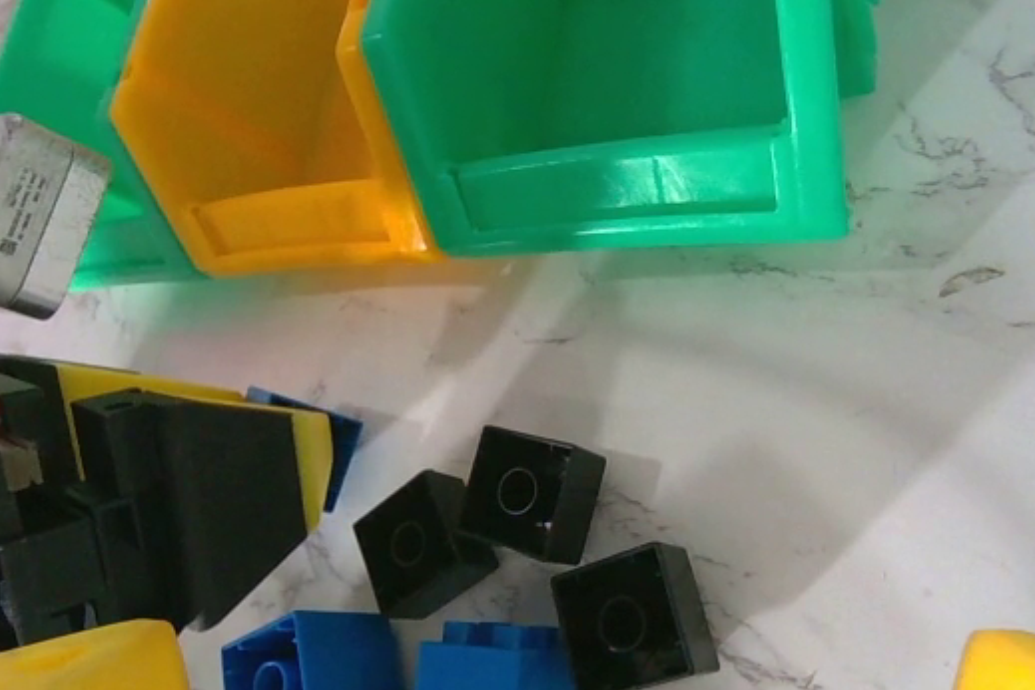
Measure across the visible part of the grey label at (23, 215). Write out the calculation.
Actual span ≈ 2.1 cm
Endpoints: (6, 256), (41, 174)
Span in the image = √((41 − 6)² + (256 − 174)²) = 89 px
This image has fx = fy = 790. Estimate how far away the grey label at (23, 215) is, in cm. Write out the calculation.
Depth = focal length × actual span / span in the image = 790 × 2.1 / 89 = 18.6 cm
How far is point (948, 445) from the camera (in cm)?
18.5
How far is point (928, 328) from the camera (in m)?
0.195
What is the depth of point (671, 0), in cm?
26.3
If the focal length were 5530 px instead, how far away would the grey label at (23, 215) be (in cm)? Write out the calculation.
Depth = focal length × actual span / span in the image = 5530 × 2.1 / 89 = 130.5 cm
